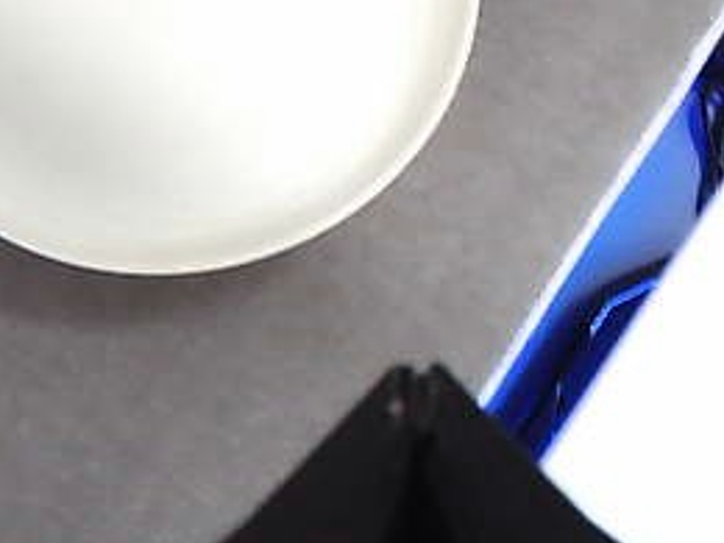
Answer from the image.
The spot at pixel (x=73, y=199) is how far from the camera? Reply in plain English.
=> 40.0 cm from the camera.
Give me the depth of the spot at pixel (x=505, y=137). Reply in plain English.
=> 41.6 cm, roughly.
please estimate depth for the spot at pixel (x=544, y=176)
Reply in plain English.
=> I'd estimate 41.3 cm.
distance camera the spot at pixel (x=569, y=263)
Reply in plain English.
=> 41.4 cm.
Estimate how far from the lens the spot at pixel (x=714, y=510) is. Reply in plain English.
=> About 38.7 cm.
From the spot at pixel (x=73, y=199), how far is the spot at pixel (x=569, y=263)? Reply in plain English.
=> Approximately 16.0 cm.
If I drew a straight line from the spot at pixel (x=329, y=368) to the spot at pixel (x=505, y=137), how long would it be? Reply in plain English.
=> 9.5 cm
